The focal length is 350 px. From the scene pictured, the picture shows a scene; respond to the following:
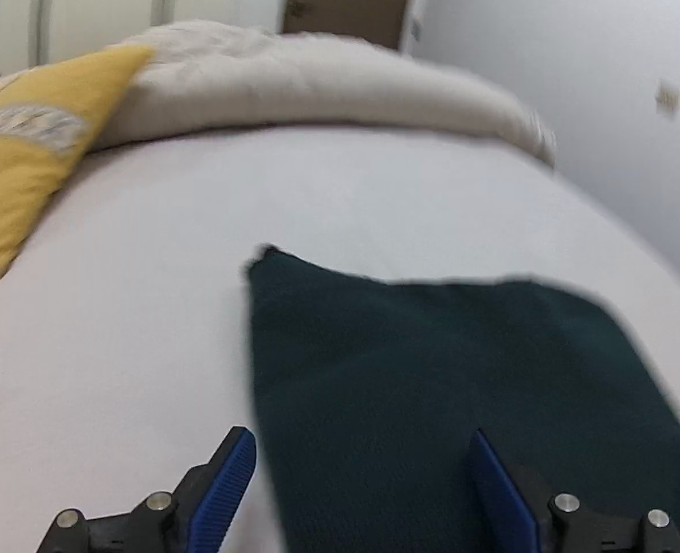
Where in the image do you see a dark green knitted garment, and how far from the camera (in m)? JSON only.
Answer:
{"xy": [444, 399], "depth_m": 0.125}

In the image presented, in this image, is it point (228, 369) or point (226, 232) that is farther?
point (226, 232)

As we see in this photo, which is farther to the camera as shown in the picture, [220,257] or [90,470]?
[220,257]

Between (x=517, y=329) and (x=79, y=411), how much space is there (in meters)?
0.24

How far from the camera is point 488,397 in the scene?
0.416 ft

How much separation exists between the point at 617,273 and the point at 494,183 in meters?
0.20

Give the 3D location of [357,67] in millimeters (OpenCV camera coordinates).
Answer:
(24, -359, 525)

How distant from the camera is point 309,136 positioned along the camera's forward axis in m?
0.51

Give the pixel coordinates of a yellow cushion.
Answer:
(10,169)

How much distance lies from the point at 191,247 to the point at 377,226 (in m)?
0.16

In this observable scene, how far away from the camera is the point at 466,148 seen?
55.1 centimetres

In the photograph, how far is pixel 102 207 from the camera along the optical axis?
0.33 m

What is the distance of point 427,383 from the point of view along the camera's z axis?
131mm

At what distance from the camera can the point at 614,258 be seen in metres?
0.33

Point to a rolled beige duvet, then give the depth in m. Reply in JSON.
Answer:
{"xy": [313, 83], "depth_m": 0.506}

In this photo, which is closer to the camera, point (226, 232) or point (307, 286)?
point (307, 286)

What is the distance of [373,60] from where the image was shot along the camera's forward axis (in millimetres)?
549

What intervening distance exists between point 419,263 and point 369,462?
0.19 meters

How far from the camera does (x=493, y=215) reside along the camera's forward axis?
360mm

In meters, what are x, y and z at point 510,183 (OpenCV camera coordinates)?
(0.236, -0.141, 0.449)
